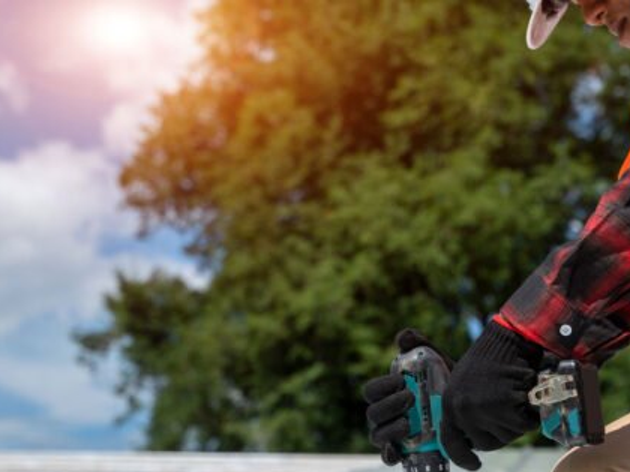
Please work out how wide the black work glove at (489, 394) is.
approx. 89 mm
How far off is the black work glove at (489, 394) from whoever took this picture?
approx. 1184 mm
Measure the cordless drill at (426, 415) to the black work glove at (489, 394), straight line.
approx. 90 mm
